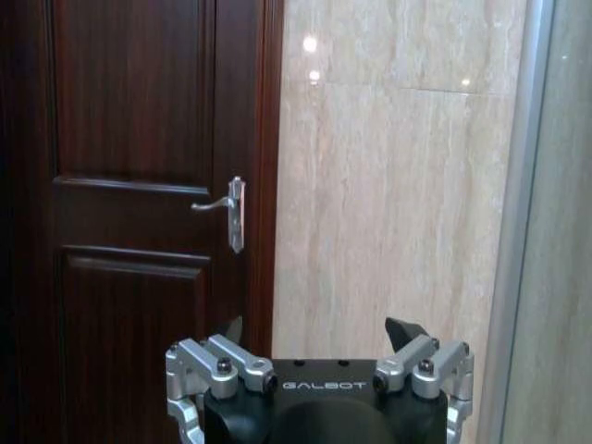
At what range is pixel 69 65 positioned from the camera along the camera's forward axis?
78.2 cm

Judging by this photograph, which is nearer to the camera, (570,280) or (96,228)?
(570,280)

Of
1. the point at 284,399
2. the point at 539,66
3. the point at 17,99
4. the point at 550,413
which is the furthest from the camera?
the point at 17,99

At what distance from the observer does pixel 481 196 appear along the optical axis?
25.69 inches

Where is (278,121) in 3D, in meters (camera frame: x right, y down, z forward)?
(-0.047, -0.169, 0.646)

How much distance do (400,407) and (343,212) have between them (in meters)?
0.56

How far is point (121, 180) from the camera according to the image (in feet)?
2.63

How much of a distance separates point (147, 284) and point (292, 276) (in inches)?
16.71

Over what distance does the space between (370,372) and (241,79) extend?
0.72 m

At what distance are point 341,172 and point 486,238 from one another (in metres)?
0.33

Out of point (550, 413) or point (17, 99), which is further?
point (17, 99)

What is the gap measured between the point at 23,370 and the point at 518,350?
4.231ft

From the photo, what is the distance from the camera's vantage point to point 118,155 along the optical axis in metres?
0.80

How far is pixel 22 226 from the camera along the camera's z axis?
82.4cm

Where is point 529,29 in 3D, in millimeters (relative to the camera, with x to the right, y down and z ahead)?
(462, -300, 612)

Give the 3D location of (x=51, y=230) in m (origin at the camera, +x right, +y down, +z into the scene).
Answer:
(-0.693, 0.008, 0.828)

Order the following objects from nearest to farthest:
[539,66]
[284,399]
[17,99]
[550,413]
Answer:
[284,399], [539,66], [550,413], [17,99]

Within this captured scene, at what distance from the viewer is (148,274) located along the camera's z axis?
821 millimetres

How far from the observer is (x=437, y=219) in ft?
2.17

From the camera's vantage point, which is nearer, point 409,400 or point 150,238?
point 409,400

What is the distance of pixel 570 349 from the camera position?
2.132 feet

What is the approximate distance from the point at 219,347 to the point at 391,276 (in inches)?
23.18

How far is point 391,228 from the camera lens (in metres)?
0.67
